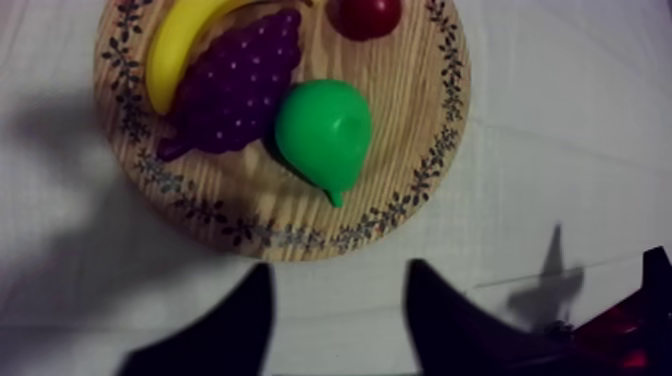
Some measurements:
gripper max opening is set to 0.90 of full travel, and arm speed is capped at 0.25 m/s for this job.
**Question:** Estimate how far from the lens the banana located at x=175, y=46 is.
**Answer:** I'd estimate 22.9 cm.

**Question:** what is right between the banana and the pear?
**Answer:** the bunch of grapes

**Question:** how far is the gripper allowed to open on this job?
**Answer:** 0.90 of full travel

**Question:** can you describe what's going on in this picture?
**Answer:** a round wooden board with a leafy pattern around its rim sits on a pale cloth, holding some toy fruit. the gripper's two dark fingers are at the bottom of the view, and there's a dark and red object off in the lower right corner.

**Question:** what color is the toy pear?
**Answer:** the pear is bright green.

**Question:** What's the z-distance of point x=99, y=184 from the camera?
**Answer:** 25.0 cm from the camera.

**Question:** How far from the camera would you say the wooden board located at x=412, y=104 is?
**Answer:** About 33.9 cm from the camera.

